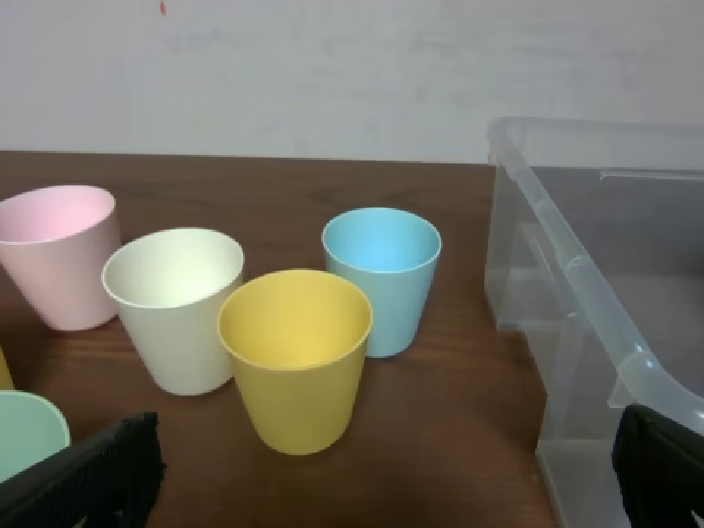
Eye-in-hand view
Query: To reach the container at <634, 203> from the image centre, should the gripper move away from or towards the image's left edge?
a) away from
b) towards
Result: a)
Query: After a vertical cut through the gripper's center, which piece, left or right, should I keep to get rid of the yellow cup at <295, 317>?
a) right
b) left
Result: a)
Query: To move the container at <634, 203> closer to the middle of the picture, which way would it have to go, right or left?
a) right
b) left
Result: b)
